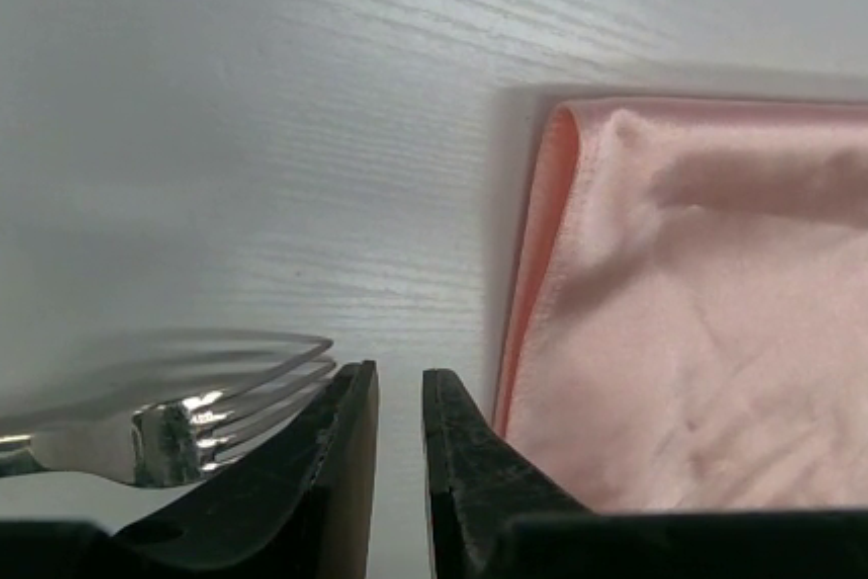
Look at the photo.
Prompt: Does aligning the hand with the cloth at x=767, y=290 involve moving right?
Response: yes

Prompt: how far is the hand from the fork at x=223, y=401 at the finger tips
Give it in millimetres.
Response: about 80 mm

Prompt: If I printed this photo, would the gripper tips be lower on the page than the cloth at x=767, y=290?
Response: yes

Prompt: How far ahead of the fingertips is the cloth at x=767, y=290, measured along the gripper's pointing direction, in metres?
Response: about 0.099 m

